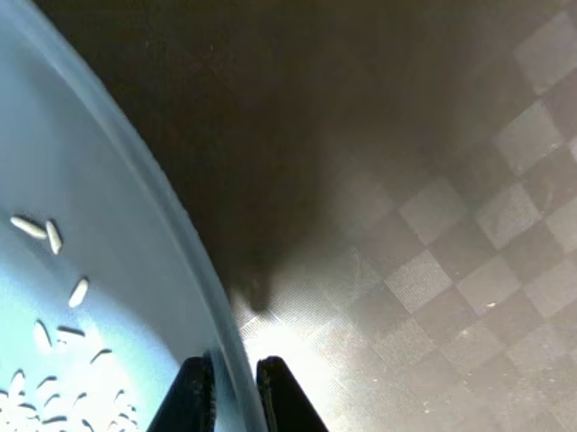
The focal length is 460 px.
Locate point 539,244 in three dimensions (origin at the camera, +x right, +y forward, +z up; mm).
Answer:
(58, 114, -7)

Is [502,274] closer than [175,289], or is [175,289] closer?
[175,289]

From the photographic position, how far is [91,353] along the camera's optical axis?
0.099 m

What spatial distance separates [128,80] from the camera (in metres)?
0.087

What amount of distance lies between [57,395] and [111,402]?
0.012m

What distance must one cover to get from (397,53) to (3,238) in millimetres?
88

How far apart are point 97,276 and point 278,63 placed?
57mm

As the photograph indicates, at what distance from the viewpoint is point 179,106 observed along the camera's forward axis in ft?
0.297

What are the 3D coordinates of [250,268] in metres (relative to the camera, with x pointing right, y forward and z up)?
(-0.009, 0.104, -0.012)

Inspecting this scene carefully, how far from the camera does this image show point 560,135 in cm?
10.6

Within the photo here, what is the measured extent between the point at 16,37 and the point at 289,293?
7.6 centimetres

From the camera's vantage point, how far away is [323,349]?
114 millimetres

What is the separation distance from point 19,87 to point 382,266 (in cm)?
8.5

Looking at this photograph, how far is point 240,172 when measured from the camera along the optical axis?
3.81 inches

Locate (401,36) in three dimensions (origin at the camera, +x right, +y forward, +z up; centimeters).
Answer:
(2.2, 9.4, 3.6)

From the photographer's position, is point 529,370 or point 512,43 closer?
point 512,43

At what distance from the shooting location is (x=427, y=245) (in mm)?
109

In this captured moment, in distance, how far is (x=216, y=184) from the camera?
9.7 centimetres

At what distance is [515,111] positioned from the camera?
103mm

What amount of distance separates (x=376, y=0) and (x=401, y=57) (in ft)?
0.040

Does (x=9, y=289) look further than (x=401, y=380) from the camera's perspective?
No
